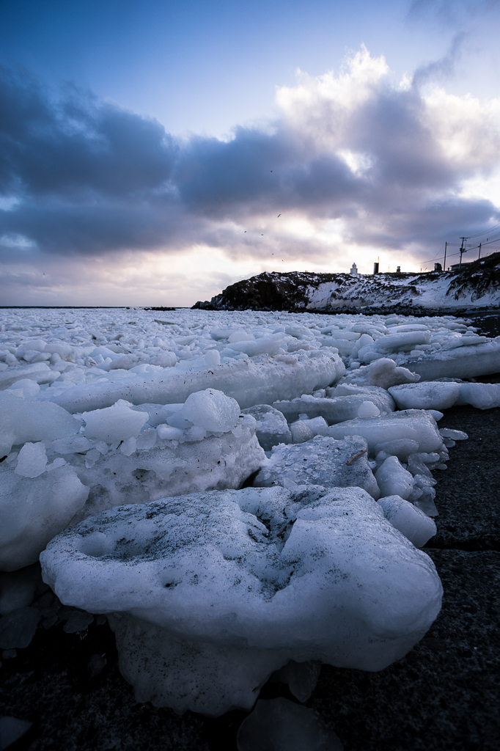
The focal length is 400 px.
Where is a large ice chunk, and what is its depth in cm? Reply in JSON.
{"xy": [245, 590], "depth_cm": 103.2}
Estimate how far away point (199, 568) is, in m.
1.07
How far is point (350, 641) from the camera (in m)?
0.98
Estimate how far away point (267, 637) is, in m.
0.96
